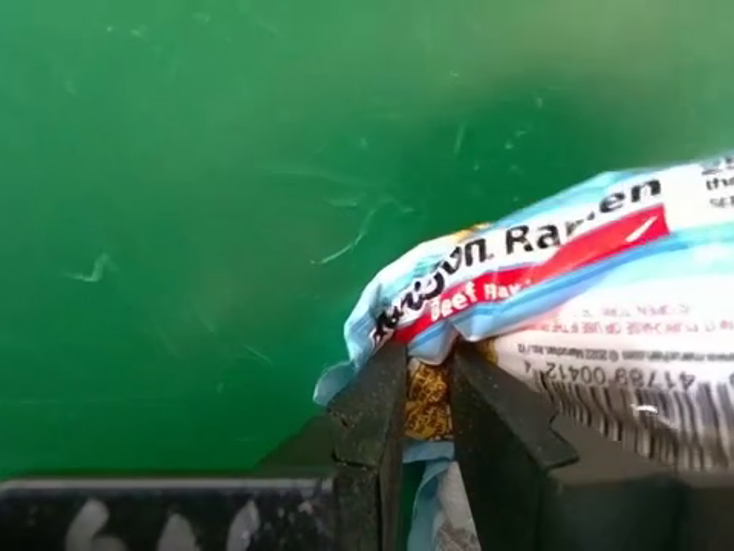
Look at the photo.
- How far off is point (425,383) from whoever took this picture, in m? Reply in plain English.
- Seen from the camera, point (425,383) lies at a depth of 0.100m.
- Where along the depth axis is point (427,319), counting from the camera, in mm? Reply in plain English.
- From the viewpoint of this photo, point (427,319) is 97mm away.
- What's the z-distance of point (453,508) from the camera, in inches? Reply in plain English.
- From where the picture was taken, point (453,508) is about 4.2in away.
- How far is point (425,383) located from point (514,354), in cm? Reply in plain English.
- The segment joining point (425,383) and point (514,354) has a length of 1.9cm.
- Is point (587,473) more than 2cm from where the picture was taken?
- yes
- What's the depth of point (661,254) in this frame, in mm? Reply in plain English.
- Point (661,254) lies at roughly 80mm from the camera.
